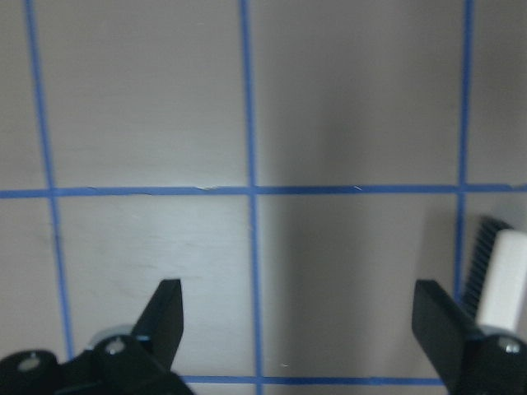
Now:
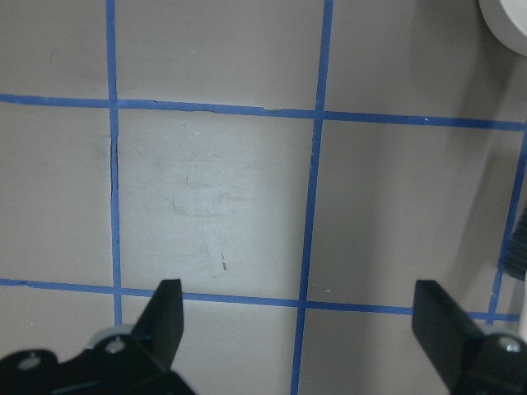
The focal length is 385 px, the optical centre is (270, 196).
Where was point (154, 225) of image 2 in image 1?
[101, 307]
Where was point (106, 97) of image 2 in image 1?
[44, 187]
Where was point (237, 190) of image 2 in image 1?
[180, 268]
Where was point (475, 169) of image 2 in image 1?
[413, 231]
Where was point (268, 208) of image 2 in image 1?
[211, 284]
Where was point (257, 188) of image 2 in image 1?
[199, 265]
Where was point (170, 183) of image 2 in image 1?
[113, 265]
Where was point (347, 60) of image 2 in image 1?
[274, 137]
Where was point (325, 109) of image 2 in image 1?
[257, 184]
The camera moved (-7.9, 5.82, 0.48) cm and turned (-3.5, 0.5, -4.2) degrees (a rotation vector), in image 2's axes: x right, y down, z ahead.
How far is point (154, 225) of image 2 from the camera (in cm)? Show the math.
In image 1: (101, 307)
Lens distortion: small
Without the rotation = (101, 307) rotated by (3.5, -0.5, 4.2) degrees = (93, 270)
Parallax in x = 93 - 154 = -61 px
Pixels from centre = 93 - 270 = -177 px
Depth = (focal length * move right - pixels from centre * move ahead) / parallax = (385 * (-7.9) - (-177) * 0.48) / (-61) = (-3041.5 - (-84.96)) / (-61) = -2956.54 / (-61) = 48.5 cm
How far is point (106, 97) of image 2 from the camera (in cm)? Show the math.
In image 1: (44, 187)
Lens distortion: small
Without the rotation = (44, 187) rotated by (3.5, -0.5, 4.2) degrees = (41, 146)
Parallax in x = 41 - 106 = -65 px
Pixels from centre = 41 - 270 = -229 px
Depth = (focal length * move right - pixels from centre * move ahead) / parallax = (385 * (-7.9) - (-229) * 0.48) / (-65) = (-3041.5 - (-109.92)) / (-65) = -2931.58 / (-65) = 45.1 cm
